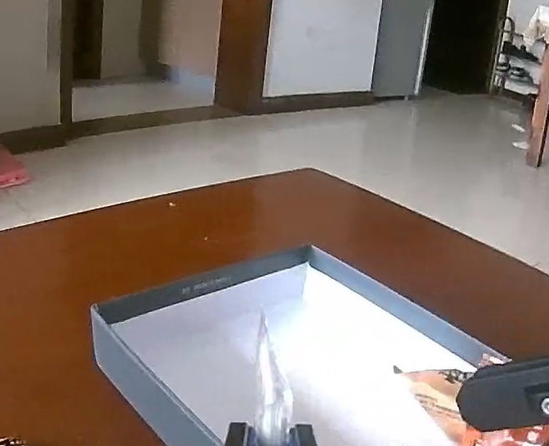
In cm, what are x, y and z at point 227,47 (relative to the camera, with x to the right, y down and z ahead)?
(-22.8, -87.5, 297.4)

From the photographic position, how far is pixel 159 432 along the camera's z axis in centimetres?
31.1

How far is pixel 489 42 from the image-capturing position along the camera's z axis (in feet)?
14.411

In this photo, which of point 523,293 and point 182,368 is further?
point 523,293

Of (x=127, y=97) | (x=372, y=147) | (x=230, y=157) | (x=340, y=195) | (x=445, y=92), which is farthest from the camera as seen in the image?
(x=445, y=92)

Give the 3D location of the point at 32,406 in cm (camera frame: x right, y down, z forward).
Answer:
(-14.0, 10.3, 32.3)

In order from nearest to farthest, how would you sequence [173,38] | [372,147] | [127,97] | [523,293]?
[523,293]
[372,147]
[127,97]
[173,38]

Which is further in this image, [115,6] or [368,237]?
[115,6]

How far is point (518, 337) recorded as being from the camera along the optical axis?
0.441 m

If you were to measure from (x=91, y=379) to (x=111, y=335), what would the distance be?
46mm

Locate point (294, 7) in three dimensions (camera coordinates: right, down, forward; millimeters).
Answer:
(100, -1062, 2901)

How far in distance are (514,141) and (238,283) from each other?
3131 millimetres

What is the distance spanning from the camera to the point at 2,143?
211.9 cm

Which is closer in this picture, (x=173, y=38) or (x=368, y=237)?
(x=368, y=237)

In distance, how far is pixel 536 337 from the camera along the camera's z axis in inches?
17.45

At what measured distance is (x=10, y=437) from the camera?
0.287m

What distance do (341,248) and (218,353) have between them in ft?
0.677

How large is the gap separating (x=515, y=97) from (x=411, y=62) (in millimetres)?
1217

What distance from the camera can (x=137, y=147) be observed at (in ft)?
7.674

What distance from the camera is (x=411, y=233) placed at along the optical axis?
23.67 inches

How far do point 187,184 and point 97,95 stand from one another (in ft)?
4.686

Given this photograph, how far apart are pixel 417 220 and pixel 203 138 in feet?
6.487

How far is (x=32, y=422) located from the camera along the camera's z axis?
0.311 metres
